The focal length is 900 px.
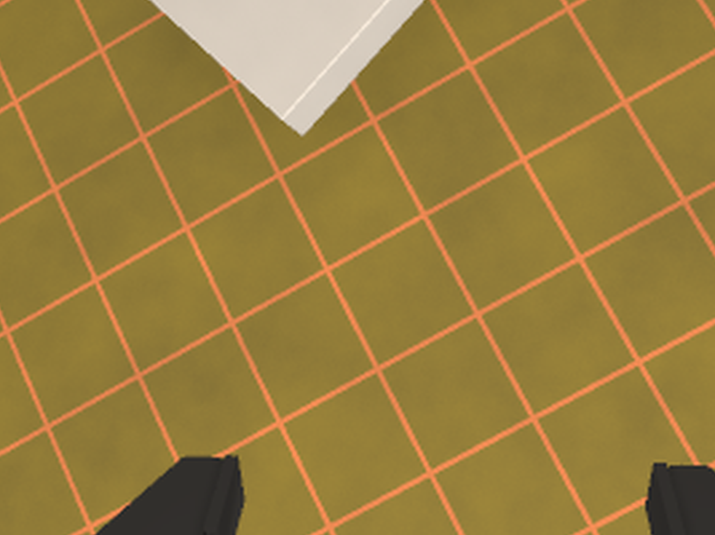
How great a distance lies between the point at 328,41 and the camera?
0.39 metres

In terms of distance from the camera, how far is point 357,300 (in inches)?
15.94

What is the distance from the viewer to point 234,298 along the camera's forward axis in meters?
0.42

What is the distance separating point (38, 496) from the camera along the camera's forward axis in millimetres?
434

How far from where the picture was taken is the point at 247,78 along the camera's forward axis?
398 mm
